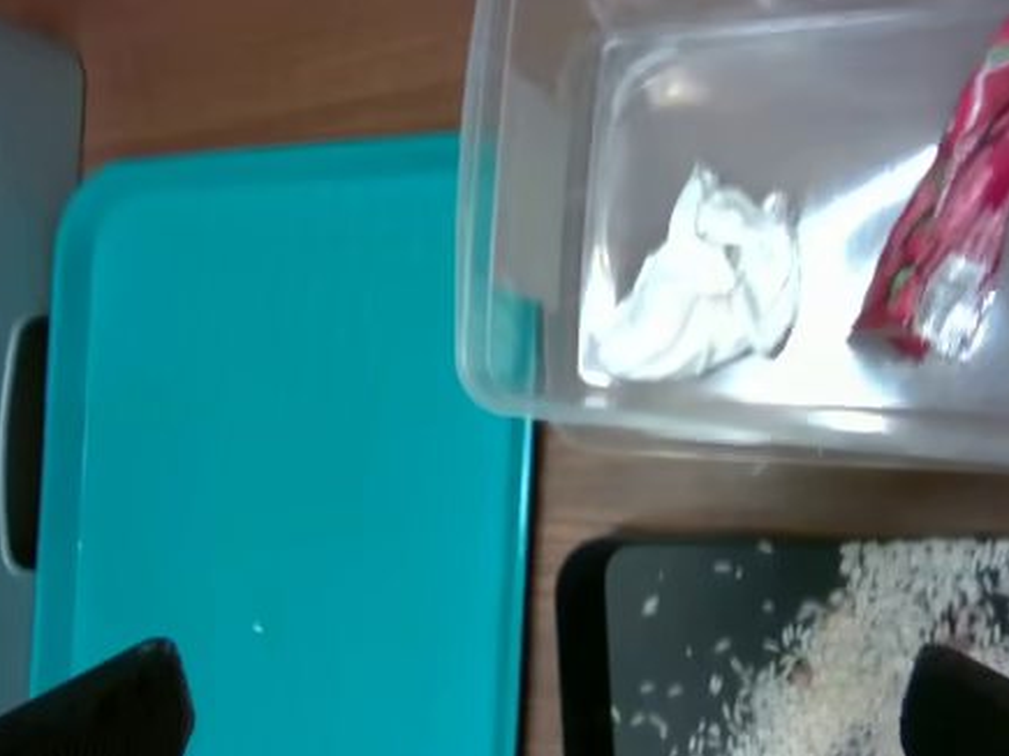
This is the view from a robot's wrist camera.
Operator: If the image's left-right axis were reversed, which side of the red snack wrapper would the white tissue be on: left or right?
Robot: right
Operator: If you sort the white tissue and the red snack wrapper by x ascending, which is at index 0, the white tissue or the red snack wrapper?
Robot: the white tissue
Operator: Assuming grippers parked at each side edge of the image and the closer one picks things up, will the left gripper pick up the teal tray at (283, 523)?
Robot: yes
